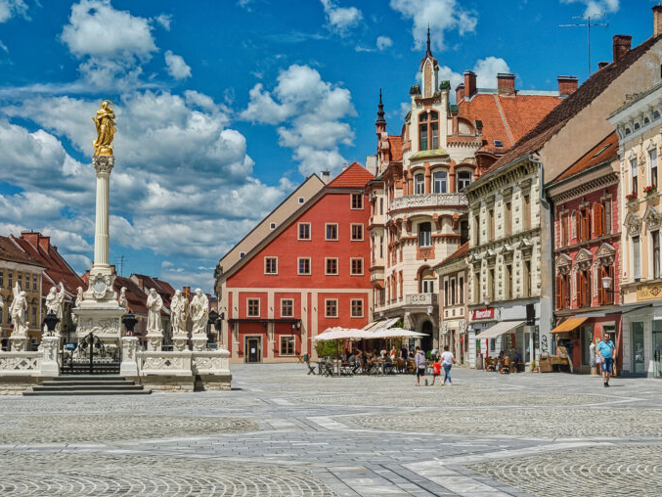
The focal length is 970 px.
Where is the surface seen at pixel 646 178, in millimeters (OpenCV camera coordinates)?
(13405, -2967, 40774)

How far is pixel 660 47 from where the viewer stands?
49136mm

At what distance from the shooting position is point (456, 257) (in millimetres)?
66362

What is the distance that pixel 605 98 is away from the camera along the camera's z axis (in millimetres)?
51317

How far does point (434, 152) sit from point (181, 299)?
34766 millimetres

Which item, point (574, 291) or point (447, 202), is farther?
point (447, 202)

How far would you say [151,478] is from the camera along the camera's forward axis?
11.1m

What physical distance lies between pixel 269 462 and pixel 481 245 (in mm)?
49845

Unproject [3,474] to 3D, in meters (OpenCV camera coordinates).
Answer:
(-3.83, 2.65, 11.49)

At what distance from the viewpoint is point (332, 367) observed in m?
50.5

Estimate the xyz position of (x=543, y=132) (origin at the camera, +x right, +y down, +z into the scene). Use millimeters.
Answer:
(12455, -6797, 56604)

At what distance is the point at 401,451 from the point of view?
13.5 meters

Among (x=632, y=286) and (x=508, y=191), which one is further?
(x=508, y=191)

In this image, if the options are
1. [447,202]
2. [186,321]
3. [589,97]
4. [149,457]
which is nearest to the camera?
[149,457]

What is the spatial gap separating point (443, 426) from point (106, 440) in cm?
607

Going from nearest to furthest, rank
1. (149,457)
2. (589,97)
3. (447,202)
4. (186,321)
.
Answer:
1. (149,457)
2. (186,321)
3. (589,97)
4. (447,202)

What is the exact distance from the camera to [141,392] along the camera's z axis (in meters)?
32.0

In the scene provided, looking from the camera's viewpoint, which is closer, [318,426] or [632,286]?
[318,426]

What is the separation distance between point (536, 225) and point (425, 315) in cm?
1945

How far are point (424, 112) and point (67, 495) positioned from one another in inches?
2344

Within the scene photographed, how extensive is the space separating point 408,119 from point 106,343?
35.8 m

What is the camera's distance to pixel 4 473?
11673 millimetres

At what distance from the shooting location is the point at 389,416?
20607 millimetres
